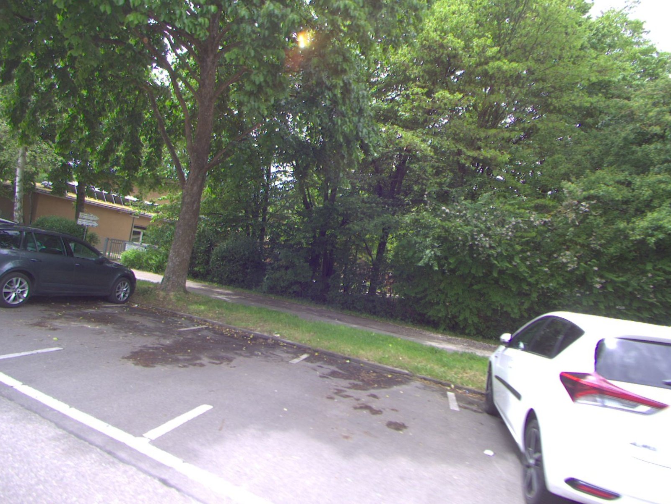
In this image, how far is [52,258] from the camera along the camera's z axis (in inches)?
322

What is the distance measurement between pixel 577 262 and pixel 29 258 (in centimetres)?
1231

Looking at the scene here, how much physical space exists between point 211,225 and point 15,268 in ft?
51.2

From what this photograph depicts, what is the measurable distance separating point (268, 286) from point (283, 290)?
0.68 metres

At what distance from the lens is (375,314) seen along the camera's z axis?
50.2 feet

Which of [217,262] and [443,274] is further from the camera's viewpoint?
[217,262]

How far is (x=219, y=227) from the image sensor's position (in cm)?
2060

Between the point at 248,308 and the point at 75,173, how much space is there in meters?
19.7

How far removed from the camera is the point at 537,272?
38.5ft

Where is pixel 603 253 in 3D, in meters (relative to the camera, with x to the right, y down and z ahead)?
(7.45, 0.05, 11.50)

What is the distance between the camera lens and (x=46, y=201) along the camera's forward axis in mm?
30167

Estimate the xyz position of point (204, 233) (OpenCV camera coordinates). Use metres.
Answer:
(-6.18, -0.82, 19.57)

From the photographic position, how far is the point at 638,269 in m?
10.5

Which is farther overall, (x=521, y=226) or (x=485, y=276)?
(x=485, y=276)

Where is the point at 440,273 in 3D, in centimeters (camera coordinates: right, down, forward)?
(335, 65, 1313)

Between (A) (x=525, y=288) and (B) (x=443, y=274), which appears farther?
(B) (x=443, y=274)

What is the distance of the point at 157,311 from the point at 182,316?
81cm

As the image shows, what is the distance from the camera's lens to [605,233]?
10333 millimetres

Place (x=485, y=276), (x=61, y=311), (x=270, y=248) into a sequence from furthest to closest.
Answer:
(x=270, y=248), (x=485, y=276), (x=61, y=311)

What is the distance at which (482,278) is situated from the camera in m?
12.5

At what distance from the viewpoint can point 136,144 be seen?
14900 mm

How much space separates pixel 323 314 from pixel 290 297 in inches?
170

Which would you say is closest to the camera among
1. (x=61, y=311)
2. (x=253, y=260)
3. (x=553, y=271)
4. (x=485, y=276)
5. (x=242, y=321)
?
(x=61, y=311)
